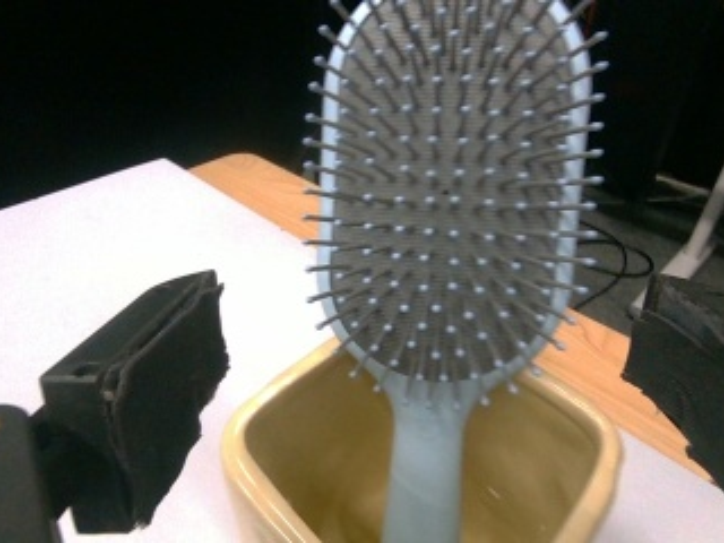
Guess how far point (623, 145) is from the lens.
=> 1.582 metres.
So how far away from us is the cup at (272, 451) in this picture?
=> 0.140 metres.
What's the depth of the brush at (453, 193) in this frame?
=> 0.092 metres.
